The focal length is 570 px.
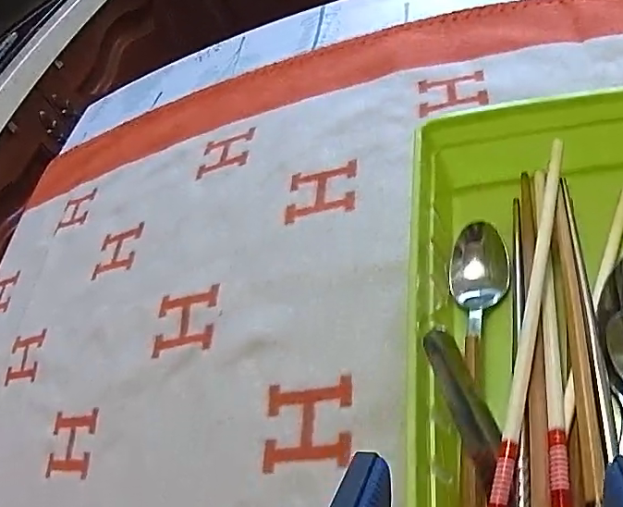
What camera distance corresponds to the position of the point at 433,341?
203mm

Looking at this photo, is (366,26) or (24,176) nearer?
(366,26)

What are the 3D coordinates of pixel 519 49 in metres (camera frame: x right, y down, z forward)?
(0.137, -0.149, 0.366)

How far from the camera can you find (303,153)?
38.7 centimetres

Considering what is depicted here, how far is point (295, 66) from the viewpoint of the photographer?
47.6 centimetres

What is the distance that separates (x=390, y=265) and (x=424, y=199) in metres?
0.051

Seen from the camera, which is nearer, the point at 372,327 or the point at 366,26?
the point at 372,327

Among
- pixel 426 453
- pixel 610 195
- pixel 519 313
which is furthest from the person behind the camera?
pixel 610 195

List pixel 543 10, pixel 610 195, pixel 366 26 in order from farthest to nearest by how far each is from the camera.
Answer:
pixel 366 26 → pixel 543 10 → pixel 610 195

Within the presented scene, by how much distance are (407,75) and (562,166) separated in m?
0.162

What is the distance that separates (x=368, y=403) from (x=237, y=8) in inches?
37.79

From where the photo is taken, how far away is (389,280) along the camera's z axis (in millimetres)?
284

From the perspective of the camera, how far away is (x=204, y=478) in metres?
0.264

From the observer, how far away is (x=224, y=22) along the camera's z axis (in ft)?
3.449

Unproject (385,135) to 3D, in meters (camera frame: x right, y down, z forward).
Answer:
(0.045, -0.076, 0.360)

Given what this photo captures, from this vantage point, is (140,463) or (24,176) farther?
(24,176)

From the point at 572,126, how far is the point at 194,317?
0.235 metres

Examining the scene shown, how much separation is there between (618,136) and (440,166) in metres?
0.093

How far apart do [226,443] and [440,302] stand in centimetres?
12.7

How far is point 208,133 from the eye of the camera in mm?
467

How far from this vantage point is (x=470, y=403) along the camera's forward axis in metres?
0.197

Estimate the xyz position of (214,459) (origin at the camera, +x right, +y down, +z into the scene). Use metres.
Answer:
(-0.052, 0.098, 0.268)

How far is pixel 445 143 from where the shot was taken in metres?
0.281
